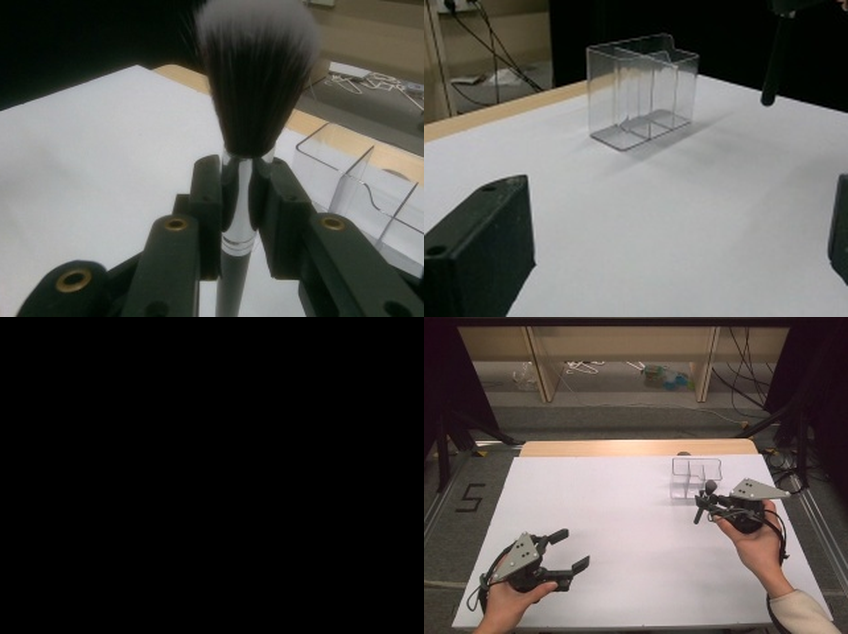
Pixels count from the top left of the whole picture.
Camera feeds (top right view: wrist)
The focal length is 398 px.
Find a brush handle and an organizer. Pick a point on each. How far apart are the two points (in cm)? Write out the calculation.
Brush handle: at (771, 61), depth ≈ 32.5 cm
Organizer: at (644, 88), depth ≈ 42.5 cm
Offset across the image ≈ 10.7 cm
Depth offset = 42.5 − 32.5 = 10.0 cm
Total distance = √(offset across the image² + depth offset²) = √(10.7² + 10.0²) = 14.6 cm
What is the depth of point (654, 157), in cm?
43.3
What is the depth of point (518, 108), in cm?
55.2
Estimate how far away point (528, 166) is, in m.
0.398
